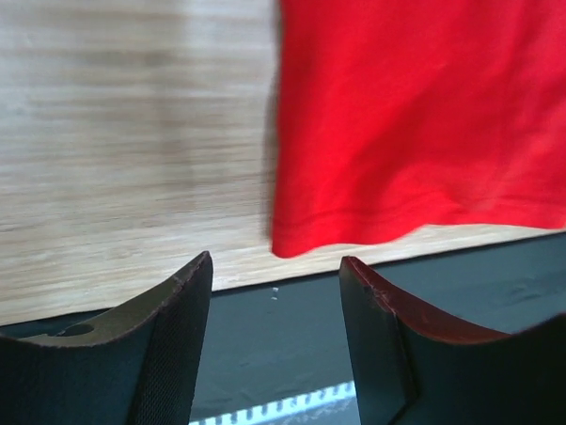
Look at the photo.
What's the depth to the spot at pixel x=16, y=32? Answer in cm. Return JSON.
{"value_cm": 11.9}
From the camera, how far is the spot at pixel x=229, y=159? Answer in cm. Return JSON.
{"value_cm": 16.4}
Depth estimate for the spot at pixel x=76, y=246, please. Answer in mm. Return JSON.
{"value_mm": 160}
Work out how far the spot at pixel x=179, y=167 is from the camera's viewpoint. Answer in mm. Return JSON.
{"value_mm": 158}
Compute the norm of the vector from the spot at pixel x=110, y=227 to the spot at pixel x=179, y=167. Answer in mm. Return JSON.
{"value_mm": 40}
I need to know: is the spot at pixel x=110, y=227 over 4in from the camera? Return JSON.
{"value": true}
